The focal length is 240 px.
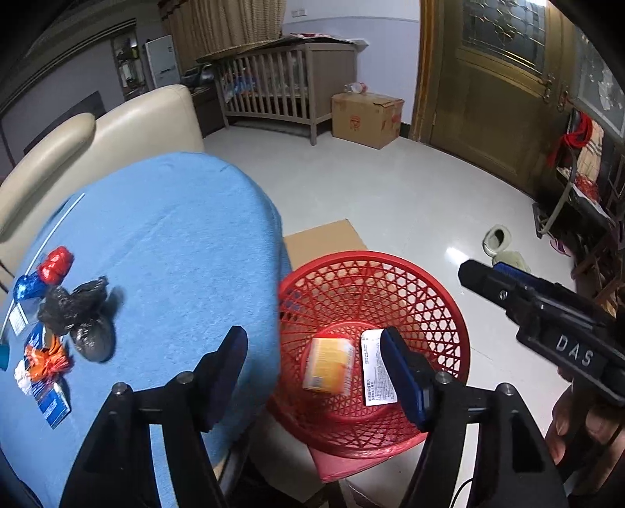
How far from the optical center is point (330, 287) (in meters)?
0.332

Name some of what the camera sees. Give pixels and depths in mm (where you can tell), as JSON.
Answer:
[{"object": "cardboard box", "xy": [367, 117], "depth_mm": 1533}, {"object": "wooden crib", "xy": [281, 86], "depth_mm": 1498}, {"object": "blue-clothed table", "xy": [176, 235], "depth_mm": 281}, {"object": "orange-and-white medicine box", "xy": [330, 364], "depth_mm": 303}, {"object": "white box", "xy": [377, 367]}, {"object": "red foil ball", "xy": [55, 266]}]

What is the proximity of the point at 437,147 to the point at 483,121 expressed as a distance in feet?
1.769

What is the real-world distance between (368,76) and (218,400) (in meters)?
2.371

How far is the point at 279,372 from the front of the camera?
0.623 ft

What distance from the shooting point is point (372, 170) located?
1508 mm

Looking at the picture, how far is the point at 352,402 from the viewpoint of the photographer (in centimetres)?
30.8

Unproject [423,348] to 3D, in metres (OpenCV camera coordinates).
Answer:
(0.160, 0.115, 0.304)

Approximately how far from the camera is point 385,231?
3.754 ft

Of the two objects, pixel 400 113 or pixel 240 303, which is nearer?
pixel 240 303

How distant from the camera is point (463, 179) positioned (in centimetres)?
145.2

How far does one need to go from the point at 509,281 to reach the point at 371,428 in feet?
0.807

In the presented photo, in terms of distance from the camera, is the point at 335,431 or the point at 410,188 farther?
the point at 410,188

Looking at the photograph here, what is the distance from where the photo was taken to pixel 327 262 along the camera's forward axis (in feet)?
0.993

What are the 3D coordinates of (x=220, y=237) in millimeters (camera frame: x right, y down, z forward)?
(-109, -37, 271)

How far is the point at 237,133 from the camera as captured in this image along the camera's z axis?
6.934 ft

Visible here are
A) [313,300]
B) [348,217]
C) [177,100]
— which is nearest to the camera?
[313,300]

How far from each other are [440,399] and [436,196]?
1.534 meters
